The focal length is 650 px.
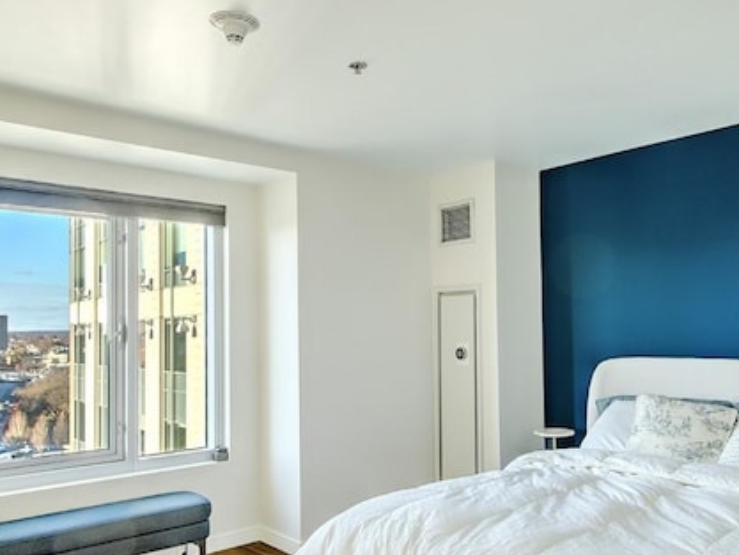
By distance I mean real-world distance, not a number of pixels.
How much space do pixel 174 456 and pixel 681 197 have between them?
3.45m

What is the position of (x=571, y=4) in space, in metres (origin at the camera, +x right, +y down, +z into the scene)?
(0.69, -0.93, 2.22)

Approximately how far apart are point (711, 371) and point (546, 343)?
121cm

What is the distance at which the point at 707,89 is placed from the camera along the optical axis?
2970mm

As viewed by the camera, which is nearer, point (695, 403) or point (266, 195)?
point (695, 403)

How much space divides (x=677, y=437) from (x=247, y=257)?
2.83 meters

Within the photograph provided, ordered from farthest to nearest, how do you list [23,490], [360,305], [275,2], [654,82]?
[360,305]
[23,490]
[654,82]
[275,2]

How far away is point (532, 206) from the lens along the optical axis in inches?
176

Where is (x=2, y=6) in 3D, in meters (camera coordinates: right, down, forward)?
(-1.22, -0.90, 2.34)

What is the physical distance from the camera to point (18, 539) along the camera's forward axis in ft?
10.1

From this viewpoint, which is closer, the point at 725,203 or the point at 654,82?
the point at 654,82

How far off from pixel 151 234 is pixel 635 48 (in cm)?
295

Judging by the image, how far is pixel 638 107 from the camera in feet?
10.6

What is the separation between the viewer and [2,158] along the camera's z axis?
355 centimetres

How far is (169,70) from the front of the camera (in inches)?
112

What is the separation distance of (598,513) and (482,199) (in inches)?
98.9

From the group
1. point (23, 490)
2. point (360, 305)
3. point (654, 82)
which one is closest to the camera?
point (654, 82)

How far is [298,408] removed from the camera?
3.99 metres

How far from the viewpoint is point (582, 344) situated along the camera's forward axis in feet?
13.7

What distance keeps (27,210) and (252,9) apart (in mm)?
2053

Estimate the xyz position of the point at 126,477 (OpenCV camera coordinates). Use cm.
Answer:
(-138, 115, 380)

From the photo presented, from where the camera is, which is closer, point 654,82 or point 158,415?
point 654,82

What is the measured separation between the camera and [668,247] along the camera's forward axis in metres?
3.78
